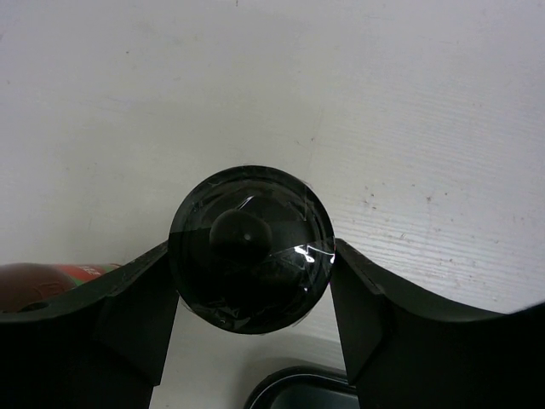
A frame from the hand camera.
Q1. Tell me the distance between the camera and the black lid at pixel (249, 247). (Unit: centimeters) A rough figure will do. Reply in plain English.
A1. Close to 10 centimetres.

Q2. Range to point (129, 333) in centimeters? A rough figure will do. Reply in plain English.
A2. Its depth is about 9 centimetres.

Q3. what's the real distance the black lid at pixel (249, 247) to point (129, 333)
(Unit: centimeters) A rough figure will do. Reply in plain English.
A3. About 4 centimetres apart.

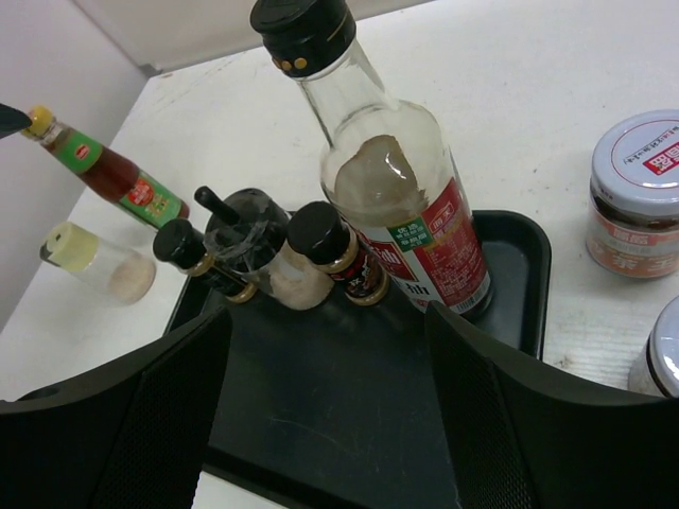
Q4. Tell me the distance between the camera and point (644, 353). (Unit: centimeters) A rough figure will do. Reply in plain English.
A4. Close to 21 centimetres.

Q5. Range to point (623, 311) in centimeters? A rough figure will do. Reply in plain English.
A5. Its depth is about 27 centimetres.

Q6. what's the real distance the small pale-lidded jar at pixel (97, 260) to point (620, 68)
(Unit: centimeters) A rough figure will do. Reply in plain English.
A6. About 54 centimetres apart.

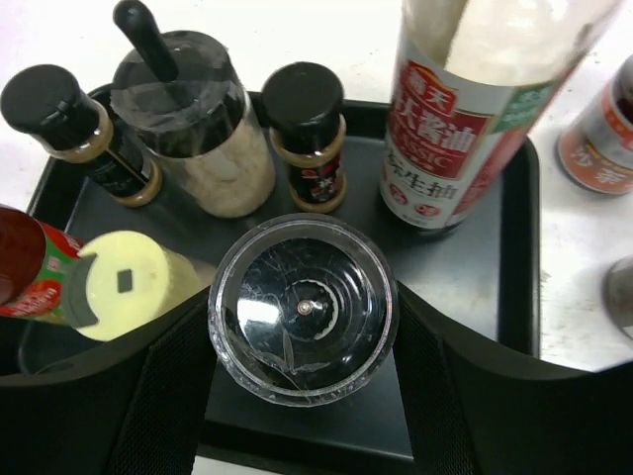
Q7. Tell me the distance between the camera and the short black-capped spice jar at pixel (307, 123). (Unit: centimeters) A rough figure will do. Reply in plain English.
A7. Close to 18 centimetres.

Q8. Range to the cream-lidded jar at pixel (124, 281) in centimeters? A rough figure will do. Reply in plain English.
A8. Its depth is about 16 centimetres.

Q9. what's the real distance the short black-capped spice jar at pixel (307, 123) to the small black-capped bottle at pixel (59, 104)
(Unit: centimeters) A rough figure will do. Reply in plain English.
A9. About 13 centimetres apart.

